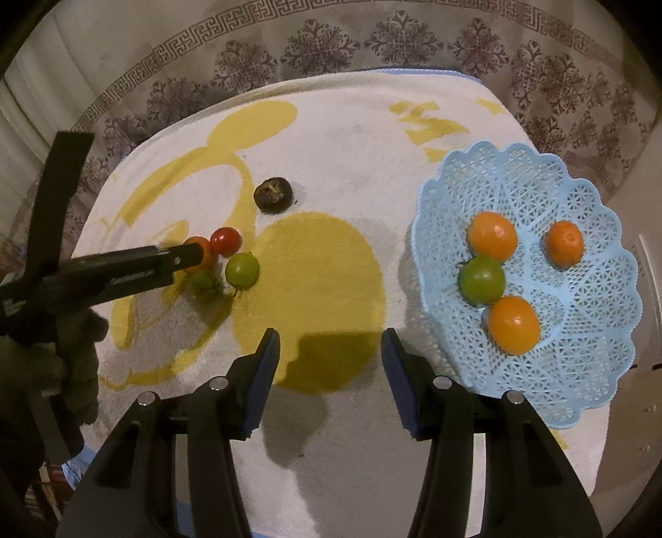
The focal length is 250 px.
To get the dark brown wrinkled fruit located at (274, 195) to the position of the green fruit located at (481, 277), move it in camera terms 15.0 centimeters to the right, 7.5 centimeters down and 8.3 centimeters back.
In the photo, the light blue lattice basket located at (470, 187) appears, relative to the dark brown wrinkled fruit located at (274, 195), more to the right.
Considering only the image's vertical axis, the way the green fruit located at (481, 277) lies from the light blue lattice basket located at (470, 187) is down.
